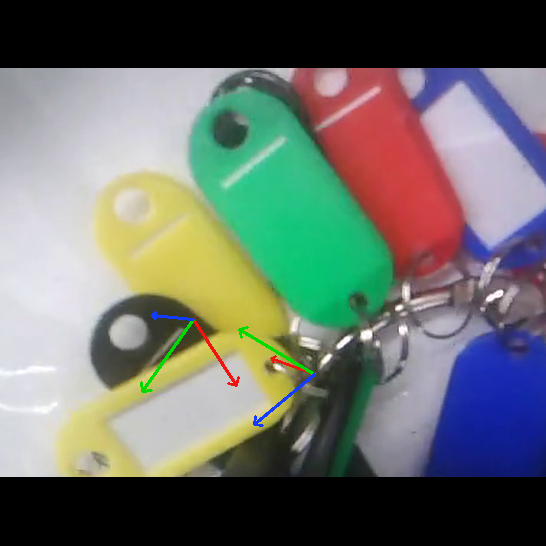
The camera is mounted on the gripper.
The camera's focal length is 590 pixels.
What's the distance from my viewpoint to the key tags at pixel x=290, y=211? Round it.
11 cm
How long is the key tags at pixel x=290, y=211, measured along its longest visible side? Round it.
4 cm
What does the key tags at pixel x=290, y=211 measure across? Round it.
2 cm
